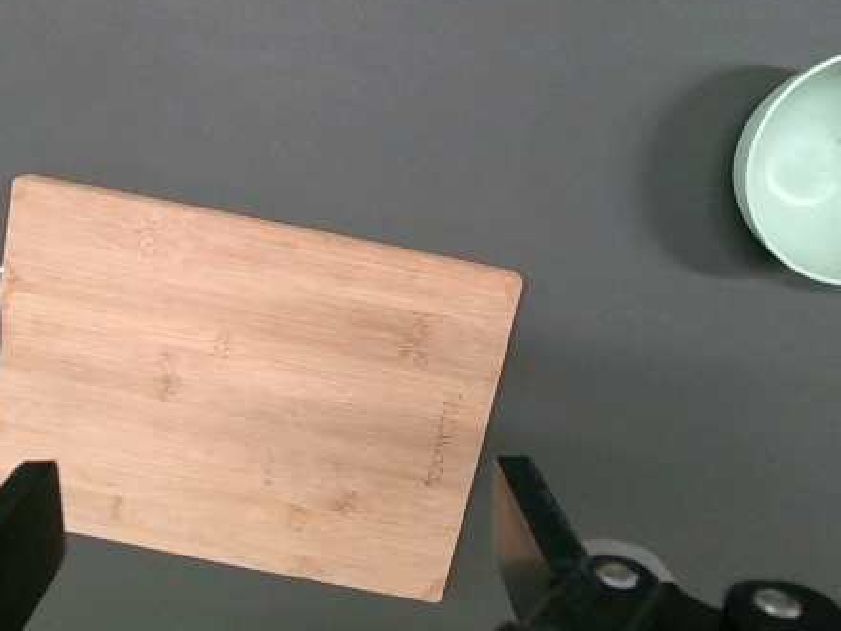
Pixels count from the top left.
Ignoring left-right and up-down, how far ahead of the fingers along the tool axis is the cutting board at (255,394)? The along-axis distance from the fingertips to the cutting board at (255,394) works out to 32.6cm.
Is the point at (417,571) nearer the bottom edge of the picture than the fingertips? Yes.
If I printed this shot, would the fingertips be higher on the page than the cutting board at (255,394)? No.
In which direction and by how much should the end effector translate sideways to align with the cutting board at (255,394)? The left/right gap between the gripper fingers and the cutting board at (255,394) measures 3.8cm left.
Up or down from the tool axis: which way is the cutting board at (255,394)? In the gripper's frame, pointing straight at the cutting board at (255,394) requires the gripper to move down.
